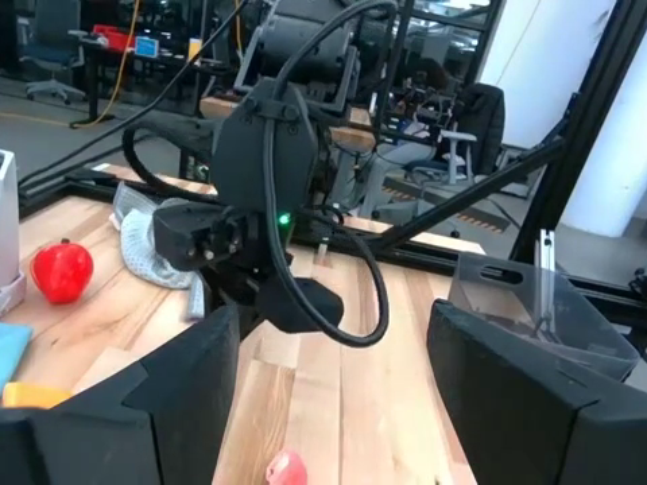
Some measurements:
Q: the depth at pixel (476, 39)? A rough figure will do. Reply in plain English.
A: Roughly 3.9 meters.
Q: How far back from the lens is pixel (101, 77)? A rough figure will do. Reply in plain English.
A: Approximately 4.2 meters.
Q: how far is pixel (72, 58) from pixel (58, 437) in real life
A rough figure will do. Reply in plain English.
A: Around 4.9 meters, point to point.
Q: What distance is pixel (72, 58) from the camera at? A rough figure will do. Reply in plain English.
A: I'd say 3.9 meters.
Q: Less than 2 meters between the lens and pixel (526, 135)?
A: Nope
